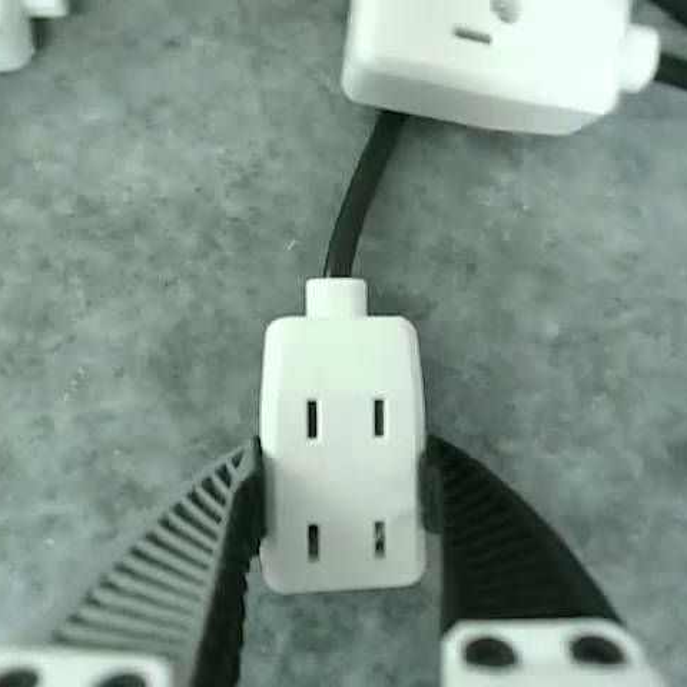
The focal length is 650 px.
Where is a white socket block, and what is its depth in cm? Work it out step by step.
Position in the image: (503, 65)
Endpoints: (344, 67), (656, 67)
Apparent size = 656 − 344 = 312 px
Physical size ≈ 6.0 cm
Depth = focal length × physical size / apparent size = 650 × 6.0 / 312 = 12.5 cm
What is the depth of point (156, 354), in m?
0.133
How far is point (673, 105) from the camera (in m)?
0.148
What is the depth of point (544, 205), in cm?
14.5
